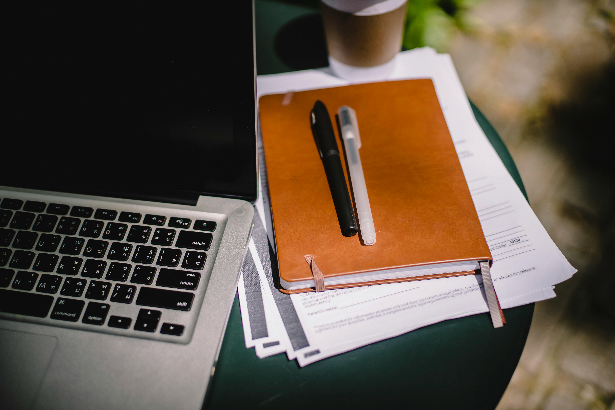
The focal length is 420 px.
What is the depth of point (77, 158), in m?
0.318
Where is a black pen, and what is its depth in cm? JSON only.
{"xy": [333, 168], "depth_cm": 33.4}
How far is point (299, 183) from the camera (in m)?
0.339
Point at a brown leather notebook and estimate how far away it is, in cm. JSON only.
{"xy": [392, 184], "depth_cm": 33.8}
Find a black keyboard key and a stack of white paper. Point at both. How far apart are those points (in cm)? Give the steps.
Black keyboard key: at (165, 299), depth ≈ 28.1 cm
Stack of white paper: at (401, 300), depth ≈ 30.9 cm
Offset in the image plane ≈ 16.5 cm
Depth offset = 30.9 − 28.1 = 2.8 cm
Distance = √(offset in the image plane² + depth offset²) = √(16.5² + 2.8²) = 16.7 cm
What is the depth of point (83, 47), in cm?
26.8
